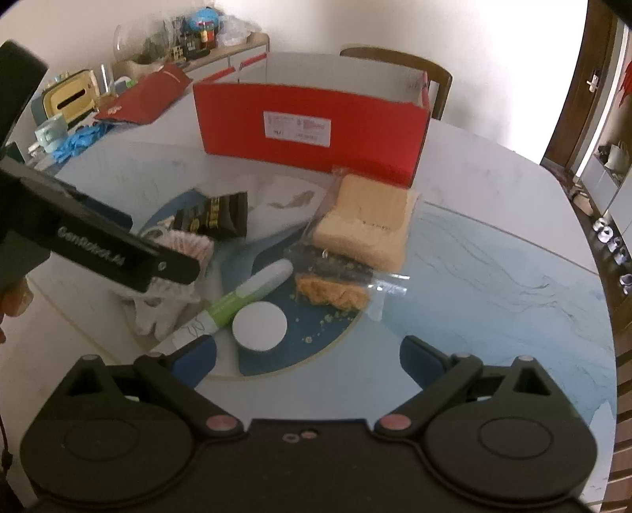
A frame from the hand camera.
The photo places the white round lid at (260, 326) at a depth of two hundred two millimetres.
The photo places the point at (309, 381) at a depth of one hundred eighty-nine millimetres.
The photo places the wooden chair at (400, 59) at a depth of eight hundred seventy-four millimetres.
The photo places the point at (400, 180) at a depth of three hundred ten millimetres.
